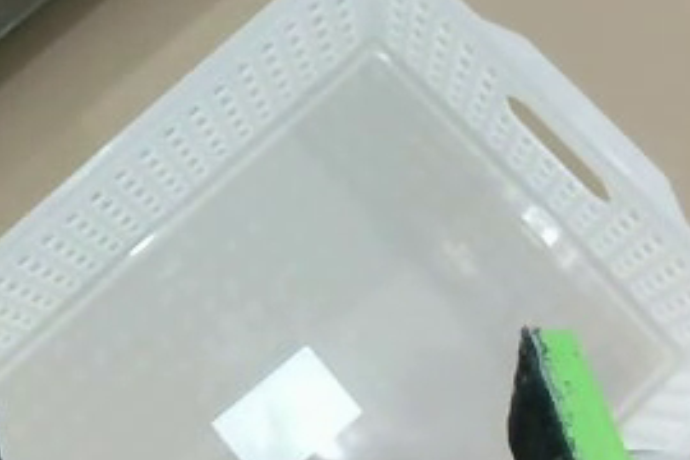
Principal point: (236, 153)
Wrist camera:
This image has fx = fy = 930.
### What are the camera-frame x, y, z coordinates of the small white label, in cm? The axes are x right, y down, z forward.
(2.3, 10.4, 36.3)

